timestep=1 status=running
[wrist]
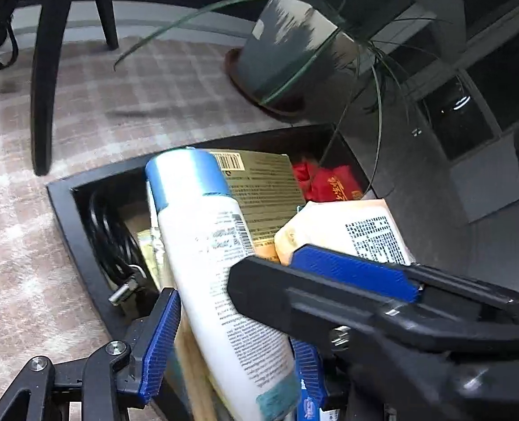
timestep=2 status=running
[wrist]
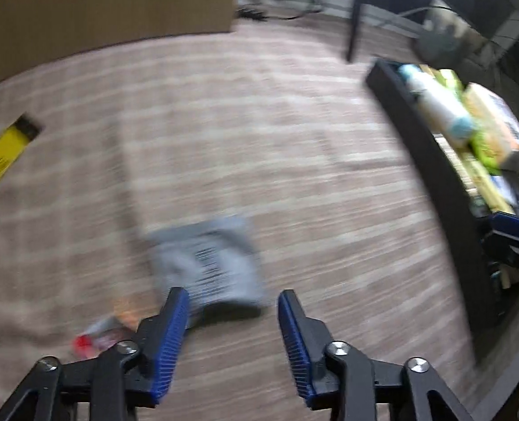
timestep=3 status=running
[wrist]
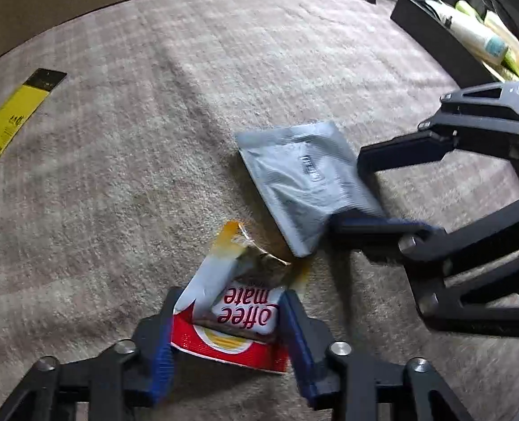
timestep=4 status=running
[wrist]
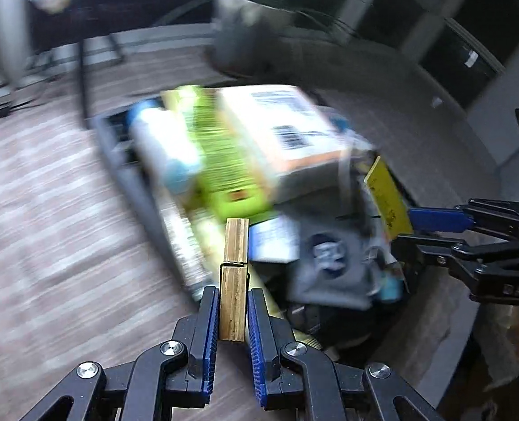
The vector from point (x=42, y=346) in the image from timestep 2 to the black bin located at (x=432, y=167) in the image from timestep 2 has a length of 433 mm.
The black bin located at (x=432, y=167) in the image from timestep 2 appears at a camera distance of 288 mm.
